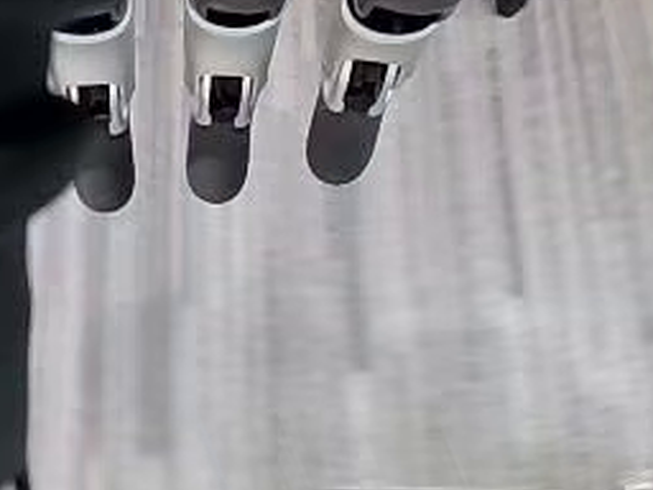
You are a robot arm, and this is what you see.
[request] Of the surface at (274, 179) and the surface at (585, 473), which has the smaller depth?
[A] the surface at (274, 179) [B] the surface at (585, 473)
[reply] B
[request] Next, the distance between the surface at (585, 473) and the surface at (618, 159).
[A] 23.4 cm [B] 33.8 cm
[reply] A
[request] Not the pixel distance, the real one: how far is the surface at (156, 294) from the surface at (593, 455)?
[A] 66.9 cm [B] 39.2 cm
[reply] B
